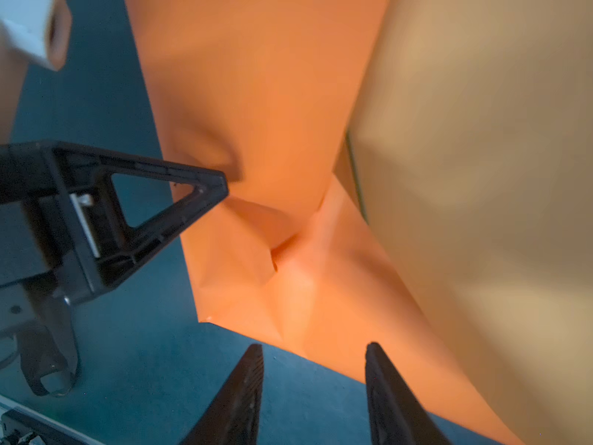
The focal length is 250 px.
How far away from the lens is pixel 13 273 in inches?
3.99

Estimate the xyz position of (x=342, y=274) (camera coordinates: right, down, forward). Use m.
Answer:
(0.031, 0.032, 0.165)

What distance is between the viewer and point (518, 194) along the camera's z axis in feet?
0.403

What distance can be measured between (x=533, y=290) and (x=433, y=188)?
2.73 inches

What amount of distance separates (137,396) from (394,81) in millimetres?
359

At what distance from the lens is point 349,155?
0.494ft

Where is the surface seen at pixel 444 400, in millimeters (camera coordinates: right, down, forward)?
(89, 100, 148)

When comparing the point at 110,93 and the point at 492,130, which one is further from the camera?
the point at 110,93

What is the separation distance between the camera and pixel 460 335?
142 mm

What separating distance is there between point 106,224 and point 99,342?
0.814 feet

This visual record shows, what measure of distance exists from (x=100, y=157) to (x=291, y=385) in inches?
7.28

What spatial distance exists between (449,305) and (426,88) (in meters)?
0.117

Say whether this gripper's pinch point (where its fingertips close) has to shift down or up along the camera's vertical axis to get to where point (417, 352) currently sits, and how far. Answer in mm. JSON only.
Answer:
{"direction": "down", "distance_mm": 26}

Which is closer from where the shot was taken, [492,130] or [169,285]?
[492,130]

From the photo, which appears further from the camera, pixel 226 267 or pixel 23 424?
pixel 23 424

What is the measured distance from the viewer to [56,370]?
0.308 meters

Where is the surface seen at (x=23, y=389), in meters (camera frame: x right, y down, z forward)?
(-0.379, 0.216, 0.365)

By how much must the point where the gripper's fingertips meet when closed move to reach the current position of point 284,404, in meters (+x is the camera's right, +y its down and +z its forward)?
(-0.011, 0.084, 0.101)

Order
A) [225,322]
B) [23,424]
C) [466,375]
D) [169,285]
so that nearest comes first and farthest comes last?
[466,375]
[225,322]
[169,285]
[23,424]

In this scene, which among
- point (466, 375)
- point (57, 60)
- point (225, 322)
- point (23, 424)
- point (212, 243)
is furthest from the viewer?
point (23, 424)

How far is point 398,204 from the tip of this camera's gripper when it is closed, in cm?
9.8

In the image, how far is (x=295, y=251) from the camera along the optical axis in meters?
0.176

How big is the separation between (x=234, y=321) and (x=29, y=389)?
0.360 m

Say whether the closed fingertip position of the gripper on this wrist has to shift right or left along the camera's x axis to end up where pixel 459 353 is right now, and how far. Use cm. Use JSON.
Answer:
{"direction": "right", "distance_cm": 9.3}

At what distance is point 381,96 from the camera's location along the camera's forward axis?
0.141 metres

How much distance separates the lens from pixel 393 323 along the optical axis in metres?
0.156

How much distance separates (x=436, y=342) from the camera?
0.147 m
